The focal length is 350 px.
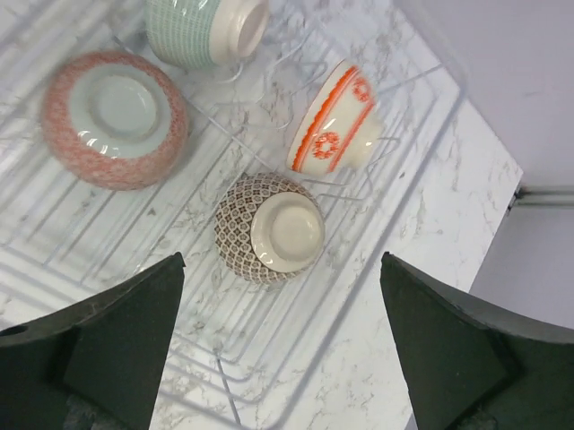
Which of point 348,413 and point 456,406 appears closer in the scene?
point 456,406

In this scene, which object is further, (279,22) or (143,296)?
(279,22)

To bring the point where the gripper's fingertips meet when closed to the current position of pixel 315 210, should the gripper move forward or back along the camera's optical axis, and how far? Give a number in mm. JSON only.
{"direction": "forward", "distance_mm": 177}

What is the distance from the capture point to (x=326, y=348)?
0.436 m

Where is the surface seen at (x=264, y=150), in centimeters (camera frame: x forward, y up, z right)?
(38.8, 7.3, -2.4)

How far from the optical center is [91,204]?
316 millimetres

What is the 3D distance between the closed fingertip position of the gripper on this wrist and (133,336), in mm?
66

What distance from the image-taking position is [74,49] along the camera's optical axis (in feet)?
1.002

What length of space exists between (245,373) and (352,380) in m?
0.153

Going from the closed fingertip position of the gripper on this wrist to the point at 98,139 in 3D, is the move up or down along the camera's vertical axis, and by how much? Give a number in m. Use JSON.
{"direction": "up", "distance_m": 0.076}

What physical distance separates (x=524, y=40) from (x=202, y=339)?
508 mm

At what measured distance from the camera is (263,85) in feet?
1.262

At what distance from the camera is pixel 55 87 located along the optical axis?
24.9 cm

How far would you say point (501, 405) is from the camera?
68 mm

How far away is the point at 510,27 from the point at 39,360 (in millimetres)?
531

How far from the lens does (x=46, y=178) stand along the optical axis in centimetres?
30.0

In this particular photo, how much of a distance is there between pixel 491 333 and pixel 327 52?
41.2cm

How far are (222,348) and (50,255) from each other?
189 millimetres

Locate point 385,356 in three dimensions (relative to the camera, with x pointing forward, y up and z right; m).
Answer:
(0.480, -0.193, 0.137)

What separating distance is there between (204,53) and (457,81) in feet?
1.358

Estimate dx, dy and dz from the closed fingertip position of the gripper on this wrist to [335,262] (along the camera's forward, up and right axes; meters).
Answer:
(0.288, -0.037, 0.065)

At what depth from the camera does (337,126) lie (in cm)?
28.5

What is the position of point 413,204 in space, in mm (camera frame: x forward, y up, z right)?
(491, 16, 179)

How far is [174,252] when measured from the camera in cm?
35.0

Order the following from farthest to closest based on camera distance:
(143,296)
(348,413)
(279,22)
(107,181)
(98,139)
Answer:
(348,413) → (279,22) → (107,181) → (98,139) → (143,296)

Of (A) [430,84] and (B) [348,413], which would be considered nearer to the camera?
(B) [348,413]

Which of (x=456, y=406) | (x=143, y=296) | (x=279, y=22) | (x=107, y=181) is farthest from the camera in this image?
(x=279, y=22)
